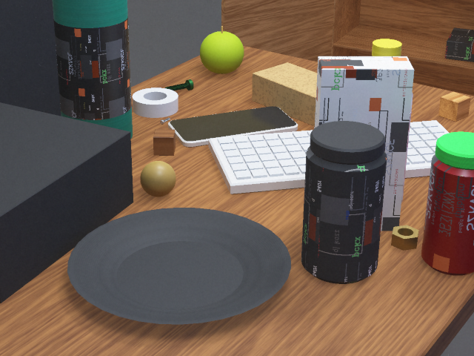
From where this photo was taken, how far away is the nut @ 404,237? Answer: Somewhere near 96 centimetres.
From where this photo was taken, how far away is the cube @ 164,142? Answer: That's 116 centimetres.
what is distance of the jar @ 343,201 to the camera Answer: 86 centimetres, roughly.
